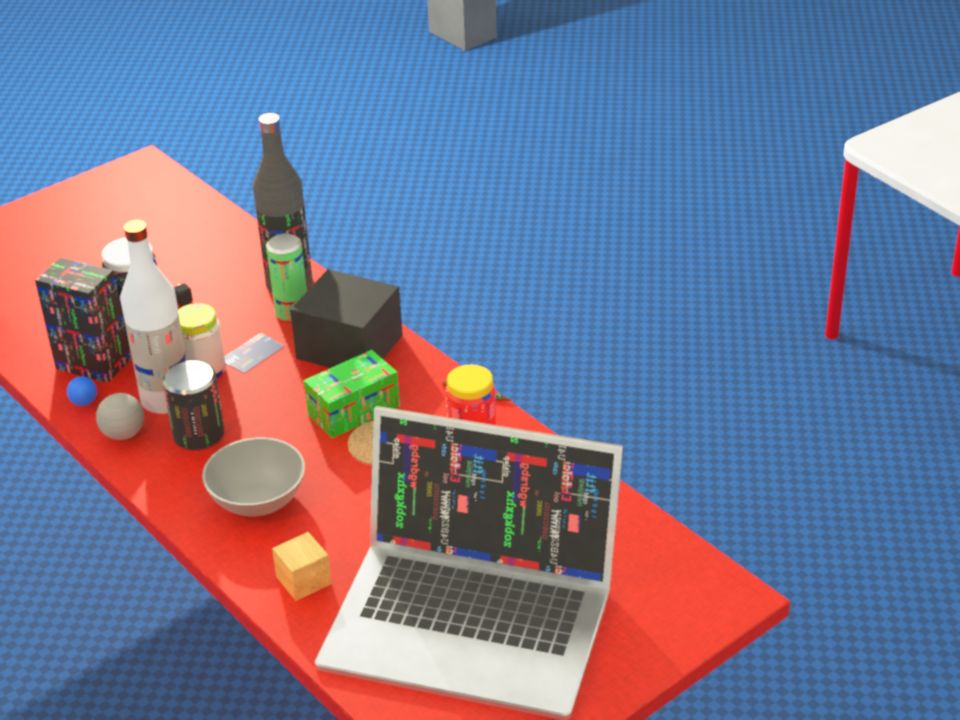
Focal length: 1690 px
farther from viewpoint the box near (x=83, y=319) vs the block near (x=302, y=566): The box
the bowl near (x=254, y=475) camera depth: 233 cm
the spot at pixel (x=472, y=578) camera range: 216 cm
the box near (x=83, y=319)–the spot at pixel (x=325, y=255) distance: 142 cm
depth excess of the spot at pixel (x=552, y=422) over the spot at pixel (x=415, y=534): 117 cm
